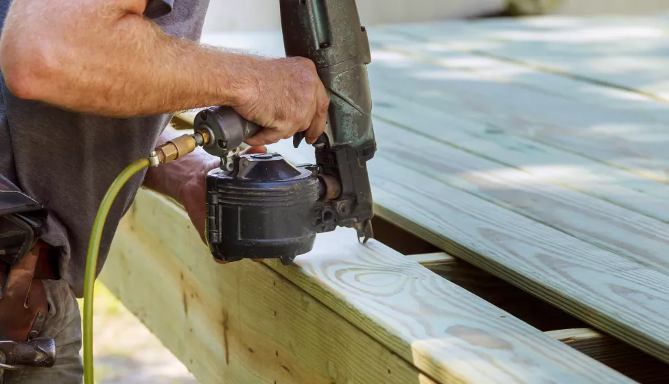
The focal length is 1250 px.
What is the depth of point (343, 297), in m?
1.336
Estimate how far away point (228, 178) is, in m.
1.356
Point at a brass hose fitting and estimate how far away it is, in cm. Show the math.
Pixel: (179, 147)
Edges: (151, 160), (209, 134)
Span in the image = √((209 − 151)² + (160 − 134)²) = 64 px
Physical span ≈ 6.7 cm
Depth = focal length × physical span ÷ span in the image = 1250 × 6.7 ÷ 64 = 130.9 cm
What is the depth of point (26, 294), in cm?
137.6
